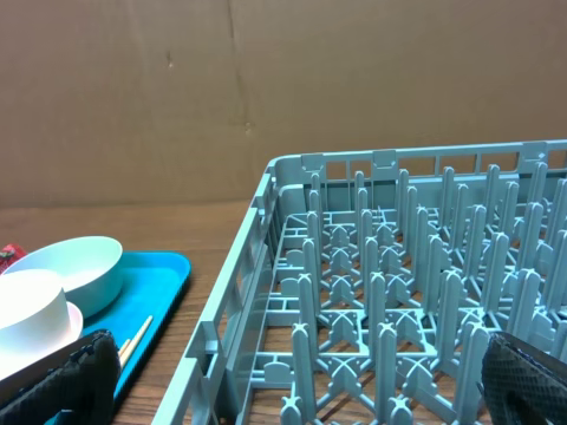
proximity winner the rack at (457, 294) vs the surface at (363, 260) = The rack at (457, 294)
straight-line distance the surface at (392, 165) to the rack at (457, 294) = 0.26 m
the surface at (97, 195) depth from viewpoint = 0.69 m
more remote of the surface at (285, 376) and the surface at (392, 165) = The surface at (392, 165)
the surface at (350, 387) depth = 0.28 m
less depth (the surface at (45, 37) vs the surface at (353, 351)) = The surface at (353, 351)
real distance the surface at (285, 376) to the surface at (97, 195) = 0.54 m
